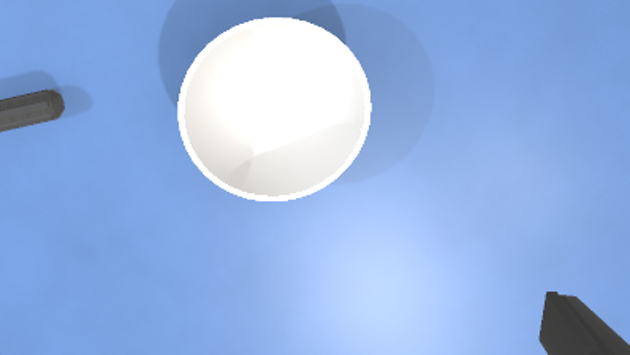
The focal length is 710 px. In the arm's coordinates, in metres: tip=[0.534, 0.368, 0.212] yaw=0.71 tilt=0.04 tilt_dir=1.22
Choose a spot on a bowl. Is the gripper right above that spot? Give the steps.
Bowl: pixel (274, 110)
Spot straight below the gripper: (219, 10)
Gap right in the picture ≈ 0.029 m
Gap up in the picture ≈ -0.054 m
Picture right, in the arm's axes = (cos(yaw), sin(yaw)) = (cos(0.71), sin(0.71)) = (0.758, 0.652)
Picture up, in the arm's axes = (-sin(yaw), cos(yaw)) = (-0.652, 0.758)
Move = gap right × picture right + gap up × picture up = 0.029 × (0.758, 0.652) + (-0.054) × (-0.652, 0.758) = (0.057, -0.022) m
New position = tip + move = (0.534, 0.368) + (0.057, -0.022) = (0.591, 0.346) m
Length of the move = √(0.057² + (-0.022)²) = 0.061 m
Lined up (within 0.02 m)? 0.061 ≥ 0.02, so no
